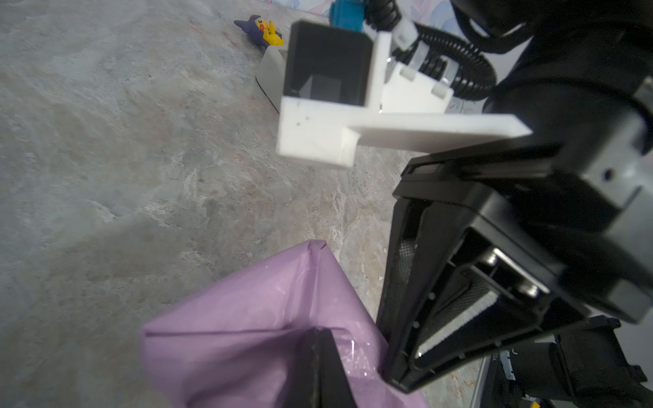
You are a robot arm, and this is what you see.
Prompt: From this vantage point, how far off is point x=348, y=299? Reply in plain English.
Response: The range from the camera to point x=348, y=299 is 11.1 centimeters.

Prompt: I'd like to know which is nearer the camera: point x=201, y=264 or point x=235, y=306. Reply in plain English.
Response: From the camera's viewpoint, the closer of point x=201, y=264 and point x=235, y=306 is point x=235, y=306.

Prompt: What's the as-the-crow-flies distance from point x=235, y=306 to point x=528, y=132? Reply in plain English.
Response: The vector from point x=235, y=306 to point x=528, y=132 has a length of 11.9 centimeters.

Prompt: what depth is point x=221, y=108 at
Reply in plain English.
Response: In camera coordinates, point x=221, y=108 has a depth of 29.8 centimeters.

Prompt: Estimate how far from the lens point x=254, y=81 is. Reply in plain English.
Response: Point x=254, y=81 appears at a camera distance of 35.2 centimeters.

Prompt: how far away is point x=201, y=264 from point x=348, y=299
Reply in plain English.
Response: Going straight from point x=348, y=299 to point x=201, y=264 covers 15.8 centimeters.

